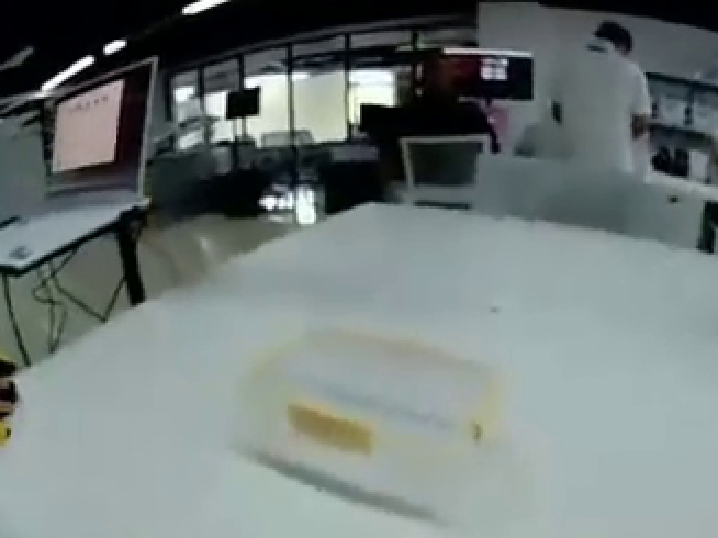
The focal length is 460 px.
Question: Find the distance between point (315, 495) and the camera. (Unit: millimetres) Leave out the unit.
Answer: 299

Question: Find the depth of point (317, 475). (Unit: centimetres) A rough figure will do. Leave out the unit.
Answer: 32

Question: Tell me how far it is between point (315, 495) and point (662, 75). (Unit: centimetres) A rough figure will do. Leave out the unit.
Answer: 594

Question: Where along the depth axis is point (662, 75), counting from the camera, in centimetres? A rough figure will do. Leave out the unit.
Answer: 432

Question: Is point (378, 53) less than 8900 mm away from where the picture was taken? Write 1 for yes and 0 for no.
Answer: 1

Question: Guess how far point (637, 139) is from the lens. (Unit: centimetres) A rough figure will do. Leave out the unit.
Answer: 223

